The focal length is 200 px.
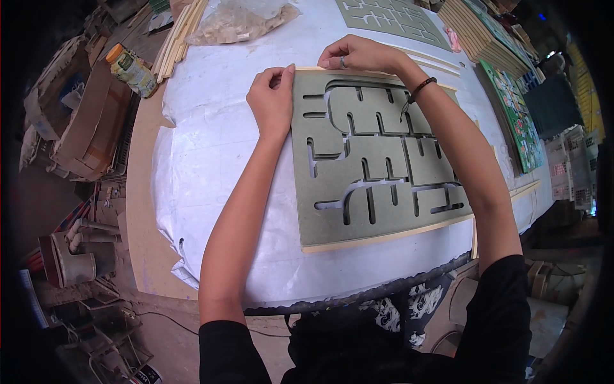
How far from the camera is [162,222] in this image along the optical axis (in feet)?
0.887

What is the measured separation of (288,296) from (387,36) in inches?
25.61

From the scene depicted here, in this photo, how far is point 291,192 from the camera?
1.019 feet

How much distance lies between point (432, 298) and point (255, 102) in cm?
58.5

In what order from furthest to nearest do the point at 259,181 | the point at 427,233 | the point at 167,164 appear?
the point at 427,233 > the point at 167,164 > the point at 259,181

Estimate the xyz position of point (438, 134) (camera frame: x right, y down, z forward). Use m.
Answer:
(0.183, -0.076, 0.231)

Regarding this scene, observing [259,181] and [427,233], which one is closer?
[259,181]

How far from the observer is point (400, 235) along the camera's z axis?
0.274 m

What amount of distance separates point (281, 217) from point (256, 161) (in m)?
0.097

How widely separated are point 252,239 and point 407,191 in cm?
25.4

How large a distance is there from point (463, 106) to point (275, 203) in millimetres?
539

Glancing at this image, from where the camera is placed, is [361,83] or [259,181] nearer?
[259,181]

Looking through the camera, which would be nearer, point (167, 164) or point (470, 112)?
point (167, 164)

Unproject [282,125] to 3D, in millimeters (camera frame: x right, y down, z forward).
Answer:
(-41, -90, 271)

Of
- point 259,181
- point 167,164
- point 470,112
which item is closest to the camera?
point 259,181

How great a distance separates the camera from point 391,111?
325mm

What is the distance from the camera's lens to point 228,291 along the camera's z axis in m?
0.218

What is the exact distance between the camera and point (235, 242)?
237 mm

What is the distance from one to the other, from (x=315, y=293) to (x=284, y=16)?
60.0cm

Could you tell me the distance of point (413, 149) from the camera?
0.316 metres

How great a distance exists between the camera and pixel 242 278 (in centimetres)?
24.5

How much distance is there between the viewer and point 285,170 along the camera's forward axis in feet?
1.040

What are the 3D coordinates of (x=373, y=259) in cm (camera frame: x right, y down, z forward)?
(10.8, 12.3, 31.2)
